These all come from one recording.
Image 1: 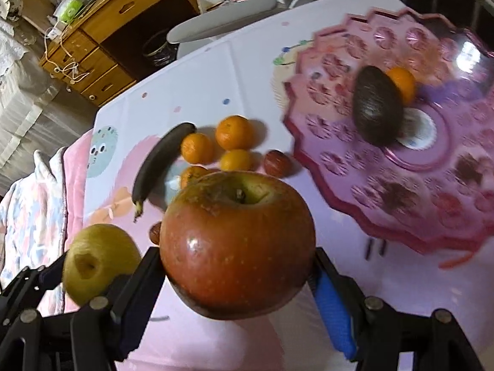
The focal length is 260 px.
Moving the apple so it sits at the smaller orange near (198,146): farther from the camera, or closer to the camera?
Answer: Farther.
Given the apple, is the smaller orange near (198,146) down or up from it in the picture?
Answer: Up.
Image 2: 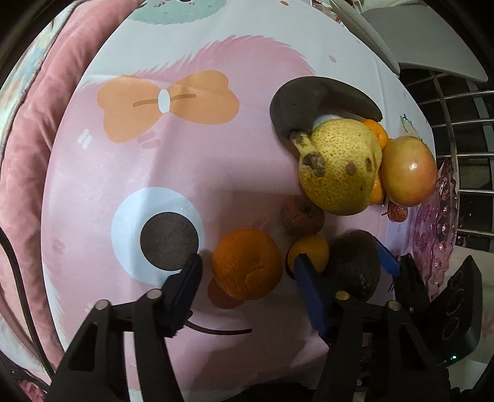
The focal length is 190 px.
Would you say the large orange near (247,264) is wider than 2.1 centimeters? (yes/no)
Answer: Yes.
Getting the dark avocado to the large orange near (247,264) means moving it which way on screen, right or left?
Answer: Left.
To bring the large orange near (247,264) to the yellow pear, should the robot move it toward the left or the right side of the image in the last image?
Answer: Right.
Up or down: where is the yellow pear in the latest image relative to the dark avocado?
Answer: Up.
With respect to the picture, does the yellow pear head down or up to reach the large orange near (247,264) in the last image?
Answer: Down.
